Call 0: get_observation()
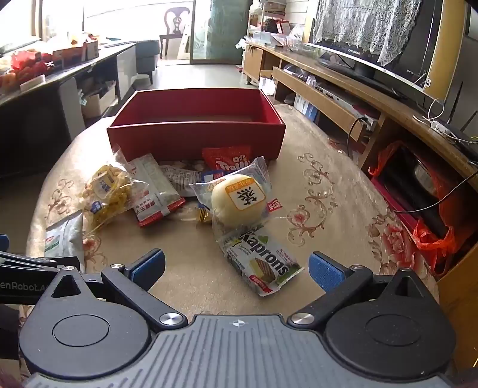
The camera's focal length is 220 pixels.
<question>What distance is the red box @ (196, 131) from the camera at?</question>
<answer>approx. 12.3 inches</answer>
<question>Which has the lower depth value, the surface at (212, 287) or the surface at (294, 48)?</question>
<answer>the surface at (212, 287)</answer>
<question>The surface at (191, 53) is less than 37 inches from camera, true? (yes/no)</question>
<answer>no</answer>
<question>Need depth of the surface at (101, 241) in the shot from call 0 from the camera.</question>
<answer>approx. 9.0 inches</answer>
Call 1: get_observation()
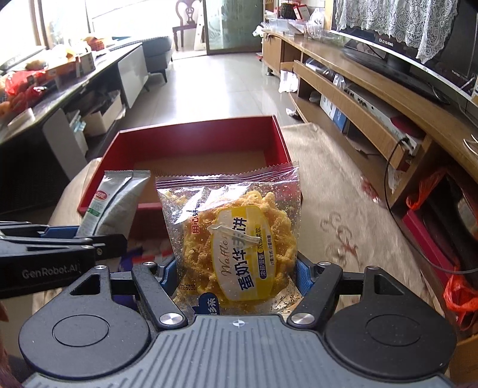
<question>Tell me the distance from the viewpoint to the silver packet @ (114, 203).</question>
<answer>approx. 6.4 inches</answer>
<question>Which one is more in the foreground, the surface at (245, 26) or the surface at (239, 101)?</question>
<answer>the surface at (239, 101)</answer>
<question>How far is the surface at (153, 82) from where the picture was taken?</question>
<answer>approx. 60.4 inches</answer>
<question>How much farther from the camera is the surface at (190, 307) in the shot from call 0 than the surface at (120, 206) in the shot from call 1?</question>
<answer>1.3 inches</answer>
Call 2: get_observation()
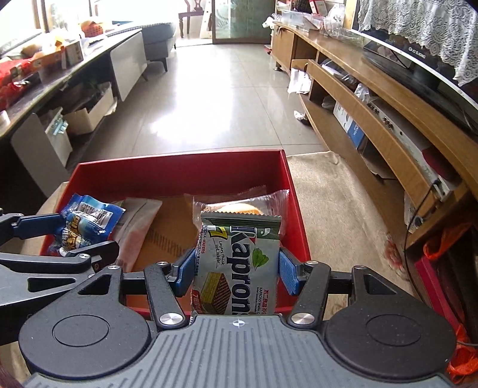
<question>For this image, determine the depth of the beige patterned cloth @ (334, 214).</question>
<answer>approx. 11.0 inches</answer>
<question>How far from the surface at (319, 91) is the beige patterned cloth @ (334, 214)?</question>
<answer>approx. 27.4 inches</answer>
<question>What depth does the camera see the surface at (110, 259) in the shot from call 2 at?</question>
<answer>approx. 5.3 inches</answer>
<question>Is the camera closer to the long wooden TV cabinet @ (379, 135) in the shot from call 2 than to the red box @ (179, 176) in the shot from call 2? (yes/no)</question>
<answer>no</answer>
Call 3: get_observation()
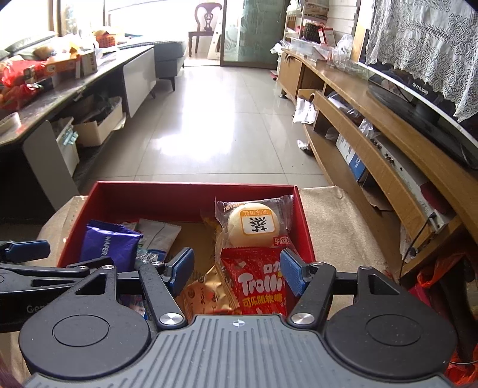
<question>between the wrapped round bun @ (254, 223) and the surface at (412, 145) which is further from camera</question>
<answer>the surface at (412, 145)</answer>
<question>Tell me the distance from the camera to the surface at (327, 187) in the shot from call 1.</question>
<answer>approx. 12.9 inches</answer>
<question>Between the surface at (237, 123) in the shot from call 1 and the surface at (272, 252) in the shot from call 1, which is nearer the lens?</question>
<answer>the surface at (272, 252) in the shot from call 1</answer>
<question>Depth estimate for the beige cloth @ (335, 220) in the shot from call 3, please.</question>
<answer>approx. 13.1 inches</answer>
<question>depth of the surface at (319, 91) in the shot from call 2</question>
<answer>approx. 30.2 inches</answer>
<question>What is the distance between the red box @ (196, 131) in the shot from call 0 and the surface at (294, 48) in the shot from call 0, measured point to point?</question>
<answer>approx. 44.7 inches</answer>
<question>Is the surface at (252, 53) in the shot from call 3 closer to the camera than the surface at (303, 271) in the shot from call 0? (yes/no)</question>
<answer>no</answer>
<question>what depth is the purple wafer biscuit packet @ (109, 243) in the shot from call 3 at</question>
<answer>approx. 8.1 inches</answer>
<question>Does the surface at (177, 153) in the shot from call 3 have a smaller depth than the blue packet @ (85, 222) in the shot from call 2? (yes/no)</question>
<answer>no</answer>
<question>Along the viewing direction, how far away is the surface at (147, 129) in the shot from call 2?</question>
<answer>approx. 34.6 inches</answer>
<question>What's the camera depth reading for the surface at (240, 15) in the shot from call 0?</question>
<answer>approx. 80.9 inches</answer>
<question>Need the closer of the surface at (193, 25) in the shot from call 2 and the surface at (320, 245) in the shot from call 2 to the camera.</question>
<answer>the surface at (320, 245) in the shot from call 2</answer>
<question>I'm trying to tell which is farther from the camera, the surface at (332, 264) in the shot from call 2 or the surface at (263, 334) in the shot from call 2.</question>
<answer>the surface at (332, 264) in the shot from call 2</answer>
